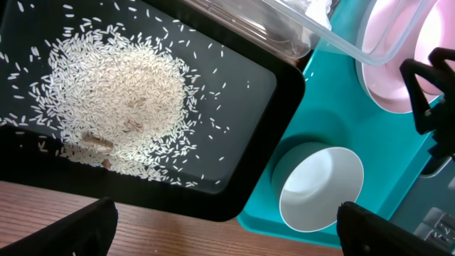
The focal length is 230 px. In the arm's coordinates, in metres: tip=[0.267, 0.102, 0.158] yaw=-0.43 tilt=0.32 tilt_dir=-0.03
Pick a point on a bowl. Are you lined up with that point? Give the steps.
Bowl: at (318, 171)
Going straight down, the gripper lands at: (181, 111)
Gap right in the image: about 0.184 m
Gap up in the image: about -0.099 m
Image right, in the arm's axes = (cos(yaw), sin(yaw)) = (cos(-0.43), sin(-0.43)) = (0.909, -0.417)
Image up, in the arm's axes = (-sin(yaw), cos(yaw)) = (0.417, 0.909)
Move = gap right * image right + gap up * image up = 0.184 * (0.909, -0.417) + (-0.099) * (0.417, 0.909) = (0.126, -0.167) m
Target = tip + move = (0.267, 0.102) + (0.126, -0.167) = (0.393, -0.065) m
Length of the move = sqrt(0.126^2 + (-0.167)^2) = 0.209 m
Lined up (within 0.02 m)? 0.209 >= 0.02, so no
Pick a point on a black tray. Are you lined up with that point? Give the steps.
Black tray: at (259, 105)
Going straight down, the gripper lands at: (181, 111)
Gap right in the image: about 0.090 m
Gap up in the image: about 0.001 m
Image right, in the arm's axes = (cos(yaw), sin(yaw)) = (cos(-0.43), sin(-0.43)) = (0.909, -0.417)
Image up, in the arm's axes = (-sin(yaw), cos(yaw)) = (0.417, 0.909)
Move = gap right * image right + gap up * image up = 0.090 * (0.909, -0.417) + 0.001 * (0.417, 0.909) = (0.082, -0.037) m
Target = tip + move = (0.267, 0.102) + (0.082, -0.037) = (0.349, 0.065) m
Length of the move = sqrt(0.082^2 + (-0.037)^2) = 0.090 m
Lined up (within 0.02 m)? 0.090 >= 0.02, so no
